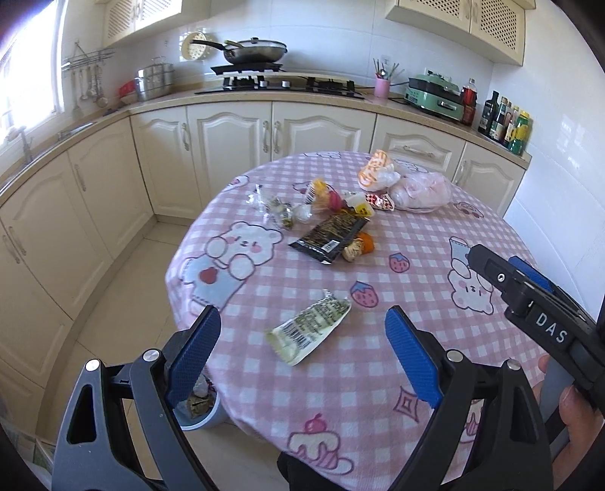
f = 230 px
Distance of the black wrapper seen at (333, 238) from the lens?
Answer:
About 26.4 centimetres.
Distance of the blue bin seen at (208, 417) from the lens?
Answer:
About 44.1 centimetres.
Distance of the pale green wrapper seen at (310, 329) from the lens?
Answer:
About 18.7 centimetres.
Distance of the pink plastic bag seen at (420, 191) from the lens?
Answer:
About 31.6 centimetres.
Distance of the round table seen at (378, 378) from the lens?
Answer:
About 15.7 centimetres.
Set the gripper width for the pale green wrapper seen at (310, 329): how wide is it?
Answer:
3.1 centimetres wide.
